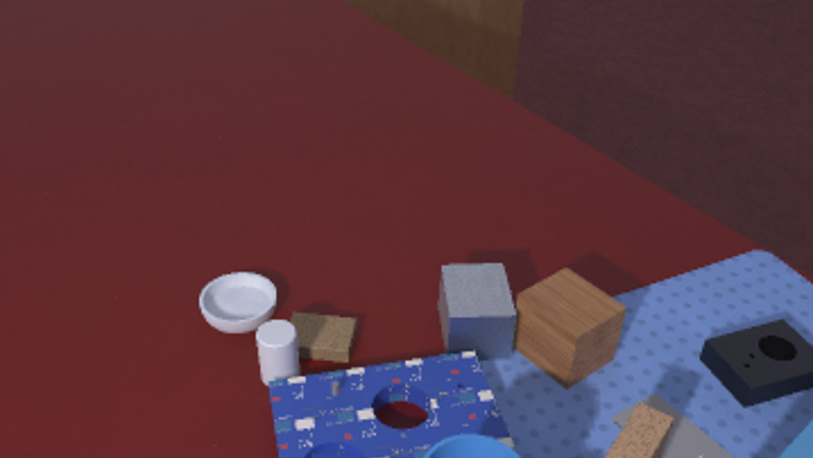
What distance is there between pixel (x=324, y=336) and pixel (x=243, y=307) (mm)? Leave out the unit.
97
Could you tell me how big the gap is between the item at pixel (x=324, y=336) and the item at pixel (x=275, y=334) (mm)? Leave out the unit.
7
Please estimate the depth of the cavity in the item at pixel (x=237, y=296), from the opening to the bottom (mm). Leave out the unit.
13
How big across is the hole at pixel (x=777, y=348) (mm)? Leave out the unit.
31
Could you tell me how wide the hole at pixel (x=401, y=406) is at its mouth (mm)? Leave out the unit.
49
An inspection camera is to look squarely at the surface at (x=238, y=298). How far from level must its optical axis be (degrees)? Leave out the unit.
88
